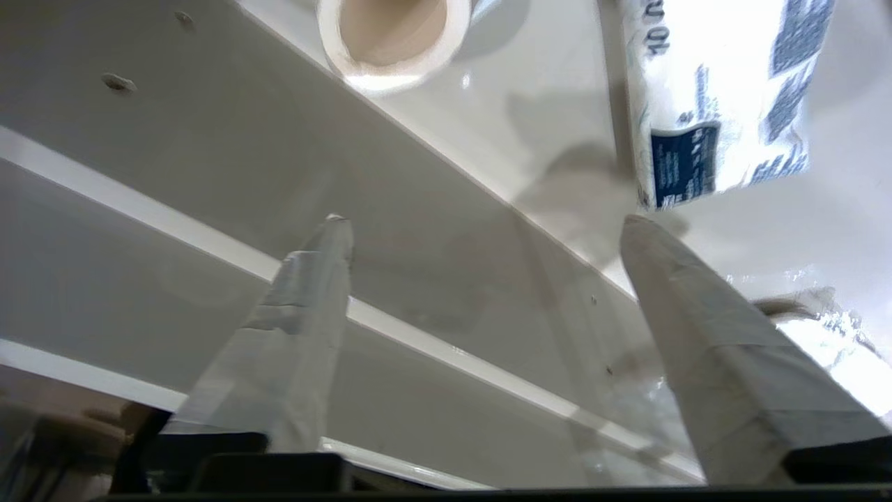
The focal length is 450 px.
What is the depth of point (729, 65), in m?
0.222
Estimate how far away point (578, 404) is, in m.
0.278
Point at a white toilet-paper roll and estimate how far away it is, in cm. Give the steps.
Pixel: (391, 39)
Edge pixels: (323, 47), (459, 47)
Size in pixels = 459 - 323 = 136 px
True size ≈ 5.2 cm
Depth = focal length · true size / size in pixels = 450 · 5.2 / 136 = 17.2 cm
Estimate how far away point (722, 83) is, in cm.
22.8
